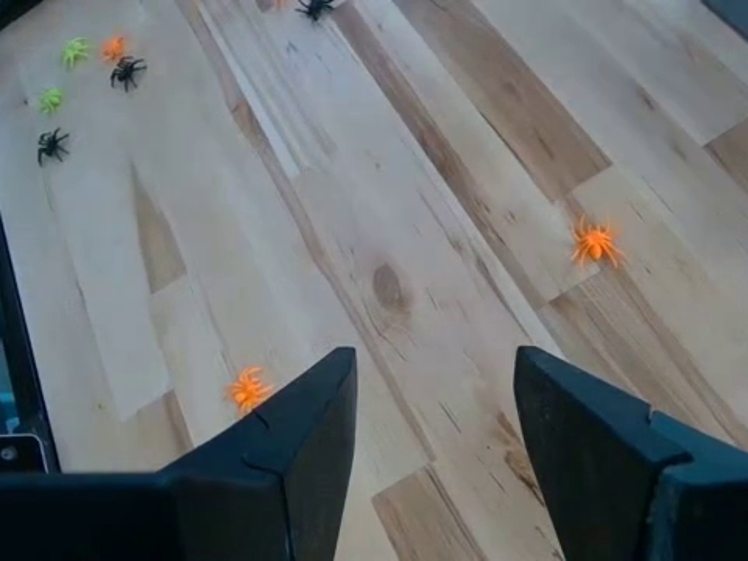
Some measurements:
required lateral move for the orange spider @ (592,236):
right
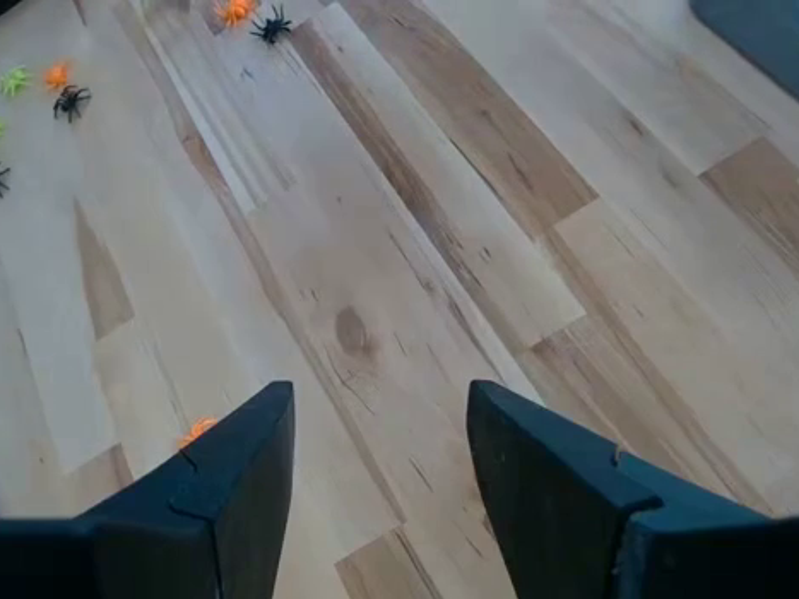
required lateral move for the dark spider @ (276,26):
left
